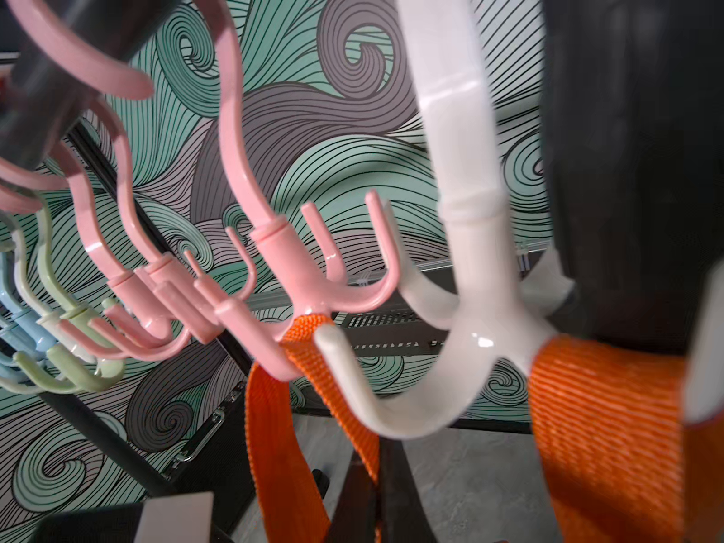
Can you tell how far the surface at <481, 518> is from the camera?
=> 21.2 in
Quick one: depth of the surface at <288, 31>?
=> 17.7 in
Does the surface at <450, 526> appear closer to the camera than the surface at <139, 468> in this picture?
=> no
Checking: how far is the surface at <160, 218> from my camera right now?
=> 30.8 in
